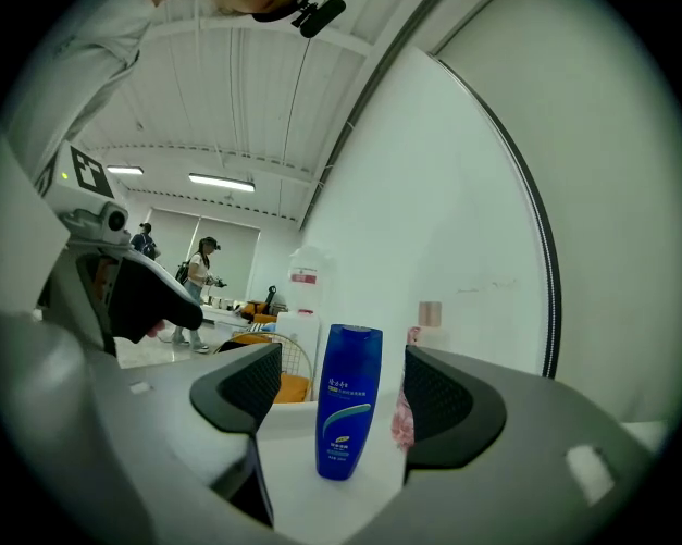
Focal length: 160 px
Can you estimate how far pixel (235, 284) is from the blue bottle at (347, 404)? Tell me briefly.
Approximately 388.7 cm.
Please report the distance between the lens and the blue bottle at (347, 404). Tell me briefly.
I'd say 12.5 cm.
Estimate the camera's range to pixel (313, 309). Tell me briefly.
108.6 cm or so.
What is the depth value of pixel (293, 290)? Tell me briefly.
It's 108.8 cm away.
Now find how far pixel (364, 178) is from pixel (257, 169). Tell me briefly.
Around 205.6 cm.
